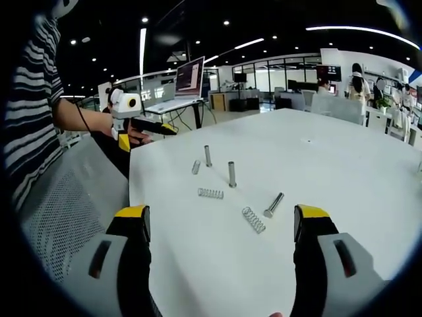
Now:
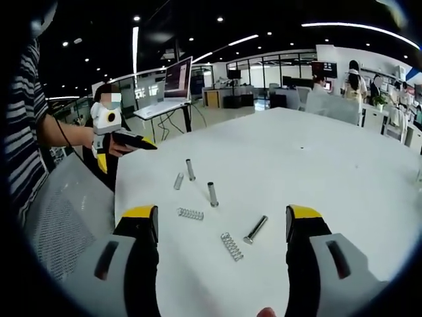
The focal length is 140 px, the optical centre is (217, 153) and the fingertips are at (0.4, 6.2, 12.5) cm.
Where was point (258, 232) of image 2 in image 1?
[277, 206]
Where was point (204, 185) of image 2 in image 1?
[222, 168]
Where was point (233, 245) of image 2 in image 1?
[255, 218]
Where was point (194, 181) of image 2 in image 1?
[211, 167]
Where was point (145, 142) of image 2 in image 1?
[165, 128]
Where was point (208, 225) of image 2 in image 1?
[227, 203]
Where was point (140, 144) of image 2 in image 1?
[159, 130]
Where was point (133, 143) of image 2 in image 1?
[152, 129]
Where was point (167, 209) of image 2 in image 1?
[186, 190]
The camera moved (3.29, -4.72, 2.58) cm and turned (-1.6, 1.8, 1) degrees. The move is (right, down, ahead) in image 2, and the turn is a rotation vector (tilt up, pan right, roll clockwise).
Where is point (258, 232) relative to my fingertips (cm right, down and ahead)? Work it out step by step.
Same point in image 1: (277, 206)
Lens distortion: too large to triangulate
Depth: about 21.0 cm
Right of the camera: about 7.2 cm
Down from the camera: about 13.9 cm
Offset = (right, down, depth) - fingertips = (7.2, 13.9, 21.0) - (0.4, 6.2, 12.5) = (6.8, 7.7, 8.5) cm
Would closing now pinch that exact spot? no
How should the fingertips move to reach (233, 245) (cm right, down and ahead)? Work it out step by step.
Same point in image 1: (255, 218)
Lens distortion: too large to triangulate
Depth: about 19.3 cm
Right of the camera: about 2.8 cm
Down from the camera: about 15.2 cm
Offset = (right, down, depth) - fingertips = (2.8, 15.2, 19.3) - (0.4, 6.2, 12.5) = (2.4, 9.0, 6.8) cm
Would closing now pinch that exact spot? no
